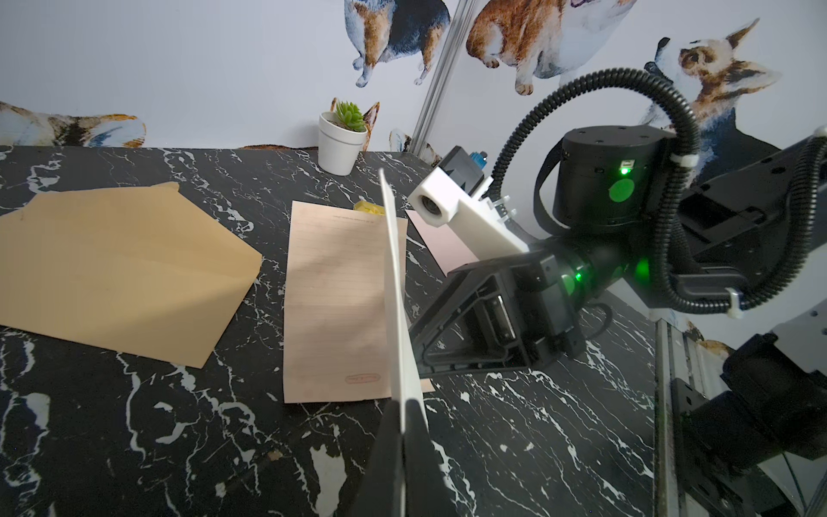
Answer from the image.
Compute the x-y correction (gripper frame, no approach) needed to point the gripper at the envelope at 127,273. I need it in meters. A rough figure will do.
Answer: Go 0.25 meters to the left and 0.05 meters down.
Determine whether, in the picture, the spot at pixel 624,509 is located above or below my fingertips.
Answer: In the picture, the spot at pixel 624,509 is below the fingertips.
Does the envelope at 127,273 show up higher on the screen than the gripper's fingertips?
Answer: Yes.
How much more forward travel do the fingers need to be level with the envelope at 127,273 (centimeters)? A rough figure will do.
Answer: Estimated 16 centimeters.
